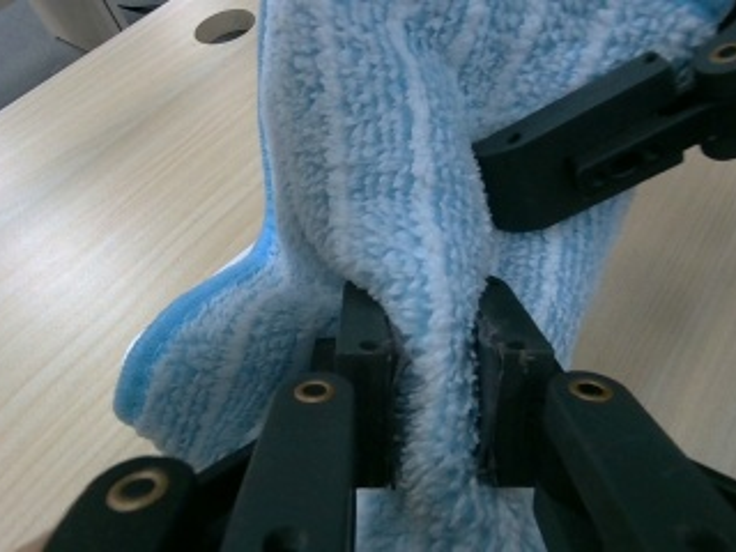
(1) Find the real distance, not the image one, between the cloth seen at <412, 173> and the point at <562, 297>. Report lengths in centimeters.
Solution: approx. 3.9 centimeters
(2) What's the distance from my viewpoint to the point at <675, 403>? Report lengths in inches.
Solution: approx. 7.3 inches
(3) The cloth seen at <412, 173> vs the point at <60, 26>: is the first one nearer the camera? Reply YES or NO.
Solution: YES
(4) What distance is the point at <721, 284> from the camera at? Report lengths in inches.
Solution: approx. 8.2 inches
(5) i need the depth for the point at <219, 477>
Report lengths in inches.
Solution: approx. 2.6 inches
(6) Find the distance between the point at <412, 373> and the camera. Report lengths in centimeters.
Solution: approx. 8.1 centimeters
